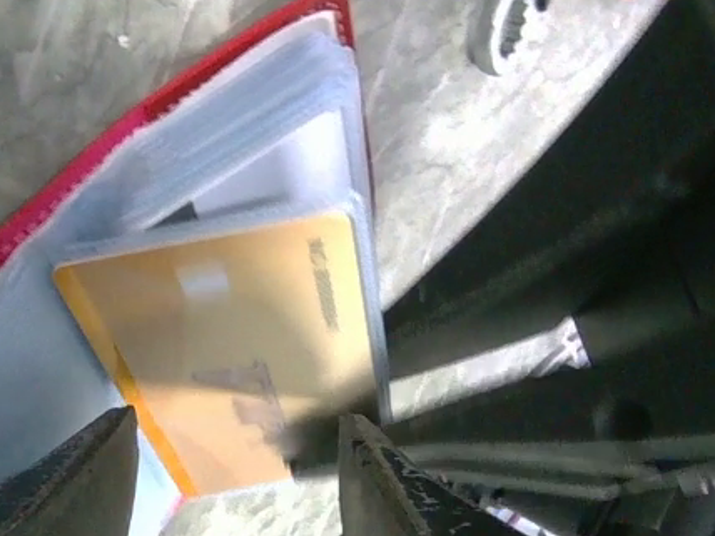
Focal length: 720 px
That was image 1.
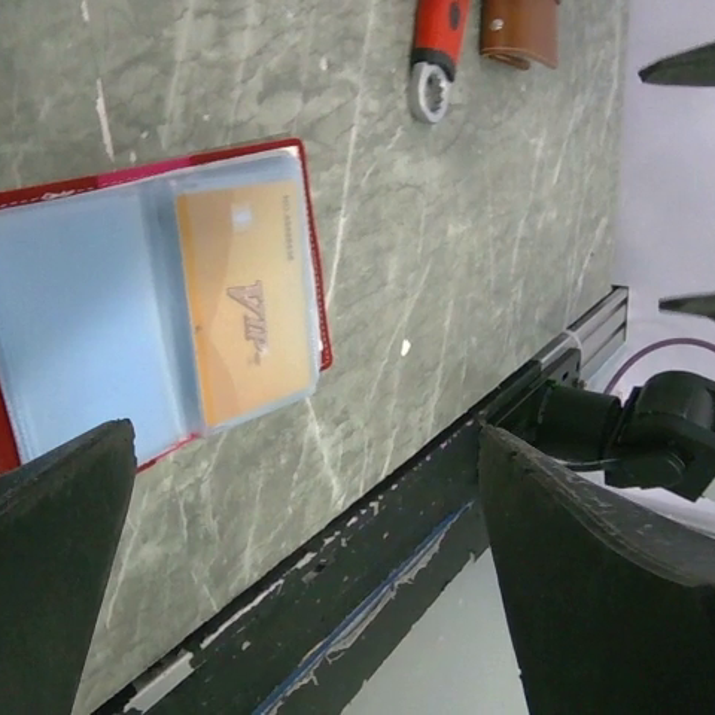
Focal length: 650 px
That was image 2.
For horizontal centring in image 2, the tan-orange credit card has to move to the right.
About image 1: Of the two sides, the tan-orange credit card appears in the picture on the left.
